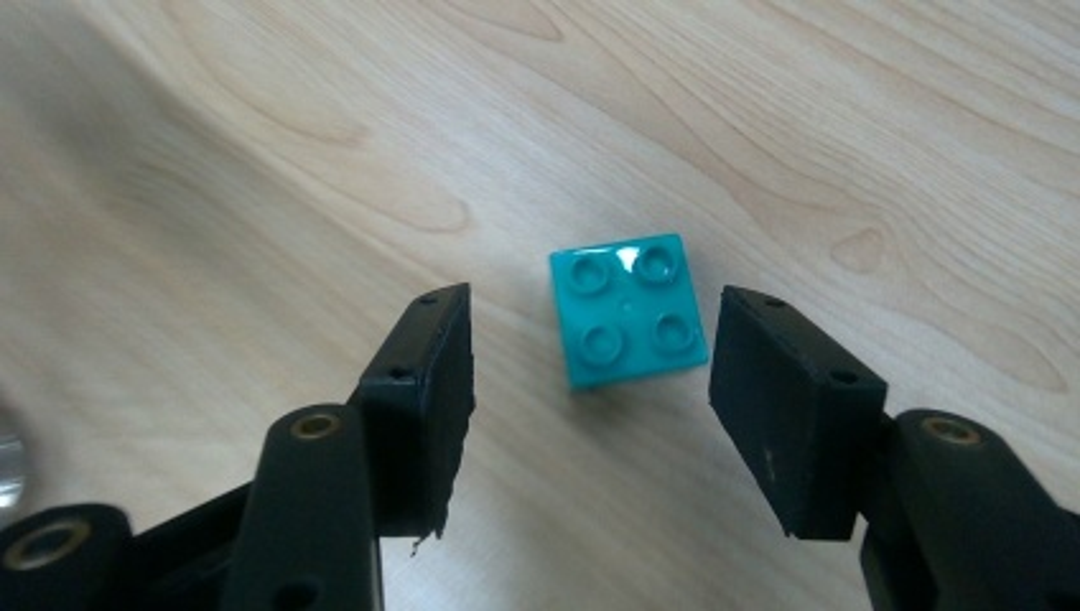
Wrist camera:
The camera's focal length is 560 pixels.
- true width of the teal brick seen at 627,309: 3.3 centimeters
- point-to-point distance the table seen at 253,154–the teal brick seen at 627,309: 11.7 centimeters
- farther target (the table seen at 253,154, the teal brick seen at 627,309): the table
